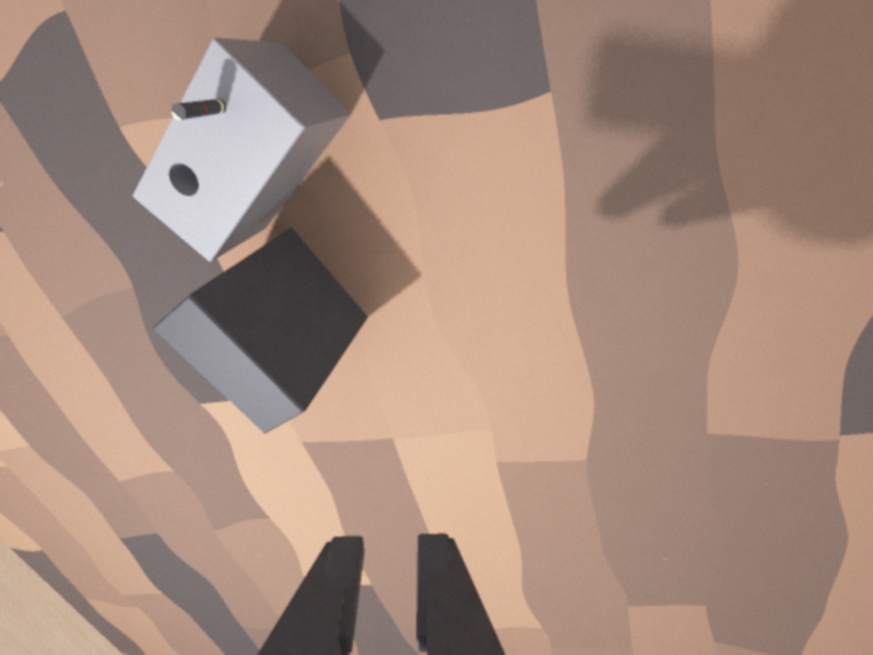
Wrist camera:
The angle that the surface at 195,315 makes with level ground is 1°.
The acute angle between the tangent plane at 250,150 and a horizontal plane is 0°.
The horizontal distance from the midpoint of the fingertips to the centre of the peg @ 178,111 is 5 inches.
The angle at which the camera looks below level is 58°.
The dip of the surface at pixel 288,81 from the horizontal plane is 90°.
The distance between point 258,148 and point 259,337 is 3 inches.
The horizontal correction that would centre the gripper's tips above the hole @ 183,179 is 5 inches.
